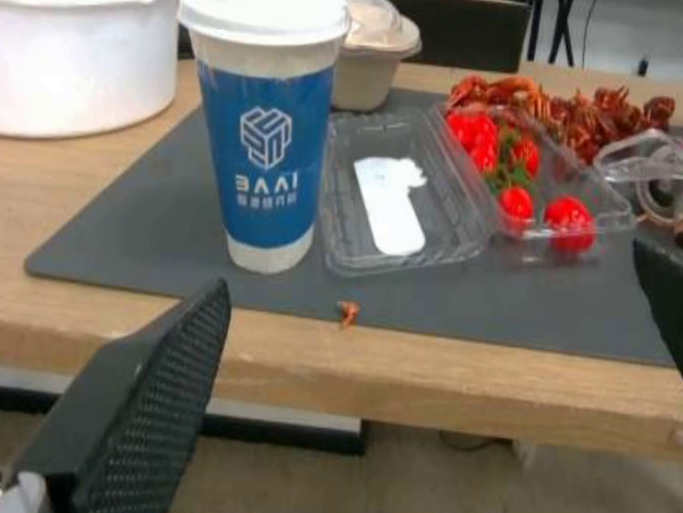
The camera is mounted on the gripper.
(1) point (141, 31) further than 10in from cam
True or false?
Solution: True
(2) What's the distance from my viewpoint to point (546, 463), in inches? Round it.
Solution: 48
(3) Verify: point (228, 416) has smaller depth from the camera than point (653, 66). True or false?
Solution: True
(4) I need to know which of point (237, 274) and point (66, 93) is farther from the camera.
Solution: point (66, 93)
